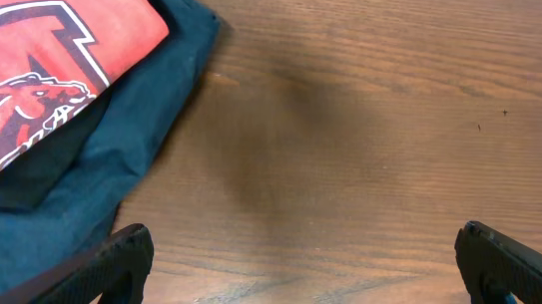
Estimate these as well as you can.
Measured left/right from the fingertips, the navy cloth at (x=38, y=237) sits 176 millimeters left.
Measured left/right from the fingertips, the dark fabric at (x=16, y=189) sits 188 millimeters left.
Measured left/right from the fingertips, the red T-shirt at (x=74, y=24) sits 140 millimeters left.
The TCP, moving up or down in the tool frame to center on the red T-shirt, needs to go 42 millimeters up.
The axial distance from the jaws to the navy cloth at (x=38, y=237) is 86 millimeters.
